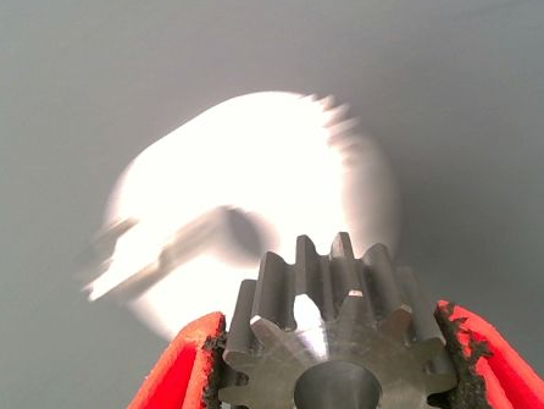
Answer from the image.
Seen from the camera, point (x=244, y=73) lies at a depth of 229 millimetres.
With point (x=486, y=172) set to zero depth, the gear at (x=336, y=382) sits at -154 millimetres.
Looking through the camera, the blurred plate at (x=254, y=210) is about 238 millimetres away.
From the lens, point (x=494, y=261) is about 247 millimetres away.
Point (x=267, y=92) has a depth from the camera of 230 millimetres.
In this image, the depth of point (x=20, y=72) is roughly 234 millimetres.
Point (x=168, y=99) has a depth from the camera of 233 millimetres.
